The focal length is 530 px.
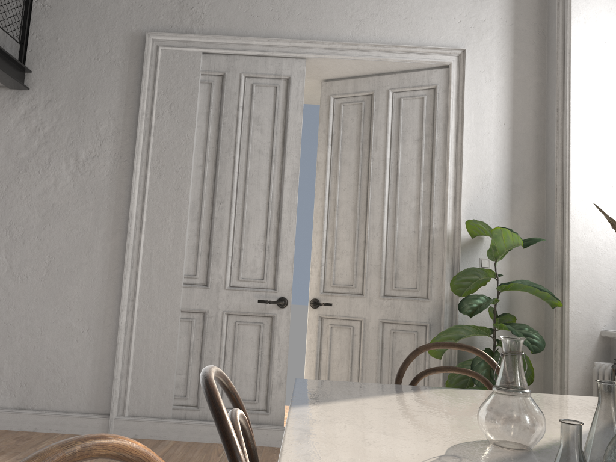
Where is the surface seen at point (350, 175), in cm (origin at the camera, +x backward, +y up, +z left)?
(-423, 48, -34)

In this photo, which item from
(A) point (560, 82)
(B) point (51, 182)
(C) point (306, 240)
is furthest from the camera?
(C) point (306, 240)

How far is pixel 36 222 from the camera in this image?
3.88 metres

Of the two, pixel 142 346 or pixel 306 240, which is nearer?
pixel 142 346

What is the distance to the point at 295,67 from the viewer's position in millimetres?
4008

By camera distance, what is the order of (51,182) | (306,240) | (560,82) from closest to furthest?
(560,82), (51,182), (306,240)

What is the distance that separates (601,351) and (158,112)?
3.45 meters

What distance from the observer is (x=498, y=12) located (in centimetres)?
402

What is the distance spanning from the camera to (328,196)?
4.27m

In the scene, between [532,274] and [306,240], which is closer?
[532,274]

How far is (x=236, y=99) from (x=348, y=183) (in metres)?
1.07

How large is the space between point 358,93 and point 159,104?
154cm

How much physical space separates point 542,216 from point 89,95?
136 inches

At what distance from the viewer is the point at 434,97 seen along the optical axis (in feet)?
13.2

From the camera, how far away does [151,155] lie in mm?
3921

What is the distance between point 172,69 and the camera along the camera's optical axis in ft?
13.1

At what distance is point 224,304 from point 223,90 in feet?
5.22

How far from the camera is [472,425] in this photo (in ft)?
4.13

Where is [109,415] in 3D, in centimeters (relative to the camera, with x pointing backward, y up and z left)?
(-371, -126, 138)

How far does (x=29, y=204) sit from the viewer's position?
3.90 meters

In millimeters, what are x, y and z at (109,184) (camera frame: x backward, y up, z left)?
(-3905, 371, 1455)

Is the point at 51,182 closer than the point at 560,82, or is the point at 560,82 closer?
the point at 560,82

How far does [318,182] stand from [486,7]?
1.83 meters
